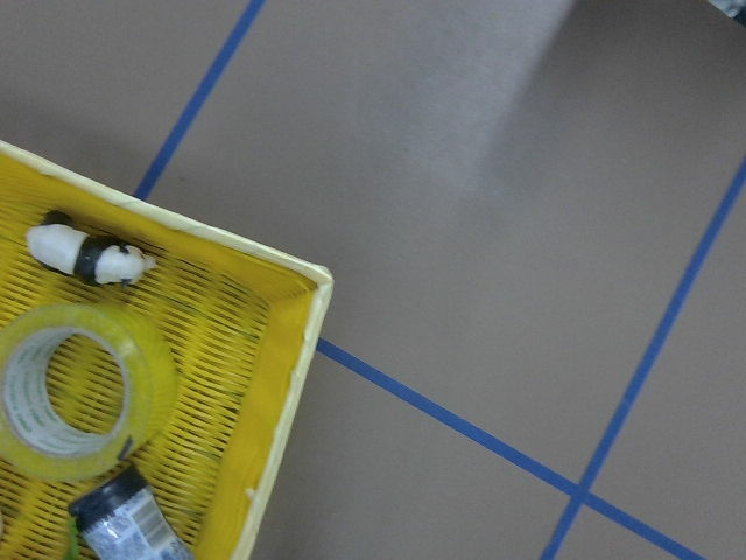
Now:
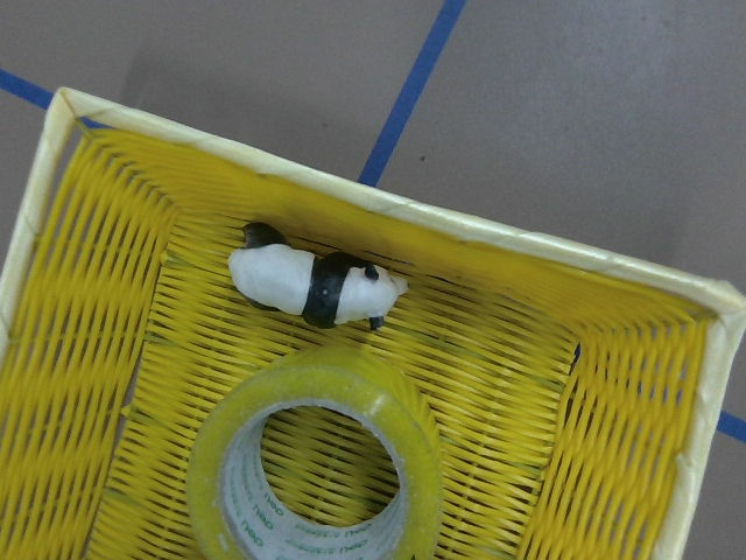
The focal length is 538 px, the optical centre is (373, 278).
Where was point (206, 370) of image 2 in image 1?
[9, 315]
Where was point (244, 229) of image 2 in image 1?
[45, 214]
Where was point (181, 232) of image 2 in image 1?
out of view
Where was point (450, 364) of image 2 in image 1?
[188, 322]
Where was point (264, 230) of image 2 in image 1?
[56, 215]
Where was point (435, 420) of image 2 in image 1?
[174, 360]
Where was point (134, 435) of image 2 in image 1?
out of view
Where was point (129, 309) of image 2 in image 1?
out of view
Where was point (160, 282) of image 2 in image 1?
out of view
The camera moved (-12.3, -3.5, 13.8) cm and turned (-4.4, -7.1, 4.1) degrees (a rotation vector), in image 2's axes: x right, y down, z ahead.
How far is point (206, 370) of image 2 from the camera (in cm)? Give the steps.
In image 1: (9, 315)
Lens distortion: small
With the camera's turn undone = (9, 315) rotated by (4.4, 7.1, -4.1) degrees = (102, 294)
Parallax in x = 102 - 206 = -104 px
Pixels from centre = 102 - 373 = -271 px
Depth = (focal length · move right - pixels from centre · move ahead) / parallax = (538 · (-12.3) - (-271) · 13.8) / (-104) = (-6617.4 - (-3739.8)) / (-104) = -2877.6 / (-104) = 27.7 cm
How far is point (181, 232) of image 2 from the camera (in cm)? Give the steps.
In image 1: out of view, so can't triangulate
Depth ≈ 28.2 cm
